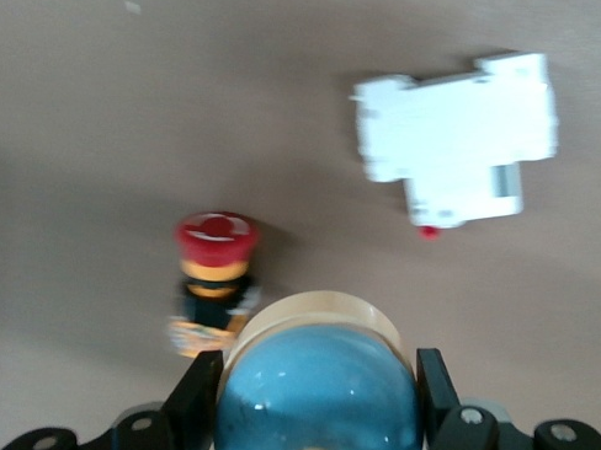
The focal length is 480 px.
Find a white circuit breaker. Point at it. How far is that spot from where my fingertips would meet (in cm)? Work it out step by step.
Where the fingertips would meet: pixel (318, 368), depth ≈ 16.4 cm
White circuit breaker: pixel (452, 137), depth ≈ 19.7 cm
Forward = object depth - fingertip depth = 19.7 - 16.4 = 3.3 cm
Right of the fingertips ≈ 5.3 cm
Down from the fingertips ≈ -8.4 cm
Straight-line distance = √(forward² + right² + down²) = √(3.3² + 5.3² + (-8.4)²) = 10.5 cm
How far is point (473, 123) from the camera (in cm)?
19.4
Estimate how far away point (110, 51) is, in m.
0.239
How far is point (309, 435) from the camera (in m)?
0.114
